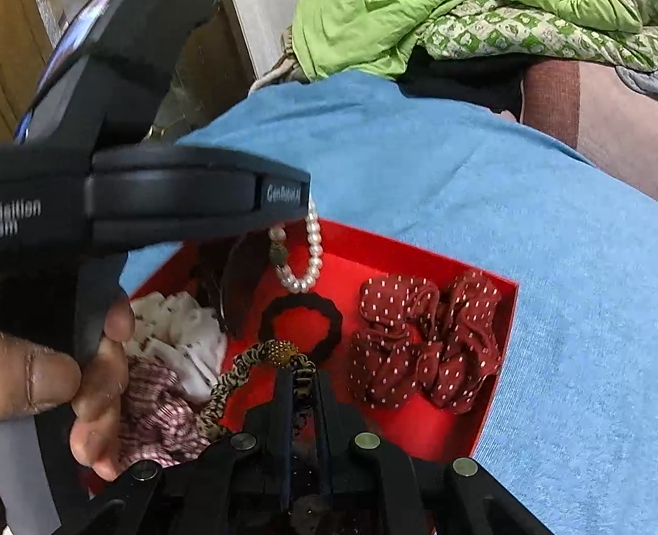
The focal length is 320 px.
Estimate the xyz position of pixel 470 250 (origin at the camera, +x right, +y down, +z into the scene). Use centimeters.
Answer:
(11.8, -1.6, 24.6)

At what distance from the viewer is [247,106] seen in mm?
567

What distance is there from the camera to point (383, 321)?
175mm

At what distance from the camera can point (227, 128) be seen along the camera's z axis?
50.0 centimetres

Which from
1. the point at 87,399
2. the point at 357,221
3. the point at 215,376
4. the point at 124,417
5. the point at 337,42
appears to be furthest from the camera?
the point at 337,42

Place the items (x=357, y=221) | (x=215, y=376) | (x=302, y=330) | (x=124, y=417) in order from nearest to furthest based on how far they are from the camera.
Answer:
(x=124, y=417)
(x=215, y=376)
(x=302, y=330)
(x=357, y=221)

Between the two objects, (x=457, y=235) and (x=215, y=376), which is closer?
(x=215, y=376)

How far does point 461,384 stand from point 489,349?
23mm

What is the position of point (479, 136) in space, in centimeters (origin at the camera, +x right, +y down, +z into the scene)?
(21.9, -19.1, 39.4)

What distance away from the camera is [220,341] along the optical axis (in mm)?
188

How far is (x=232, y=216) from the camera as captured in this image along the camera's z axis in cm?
7.0

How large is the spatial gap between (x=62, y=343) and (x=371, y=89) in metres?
0.574

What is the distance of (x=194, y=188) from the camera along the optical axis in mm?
60

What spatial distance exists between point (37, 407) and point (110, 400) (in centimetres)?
2.9

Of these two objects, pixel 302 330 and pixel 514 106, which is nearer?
pixel 302 330

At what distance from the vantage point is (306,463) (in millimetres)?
95

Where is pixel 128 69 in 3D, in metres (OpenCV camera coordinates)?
(-0.039, -0.042, 0.046)

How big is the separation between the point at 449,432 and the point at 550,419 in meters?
0.070

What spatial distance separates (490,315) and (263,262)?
155 millimetres

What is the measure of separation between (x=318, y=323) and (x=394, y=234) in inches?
4.26

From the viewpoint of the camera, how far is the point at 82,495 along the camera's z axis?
0.063 metres

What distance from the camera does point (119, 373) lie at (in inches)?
3.33
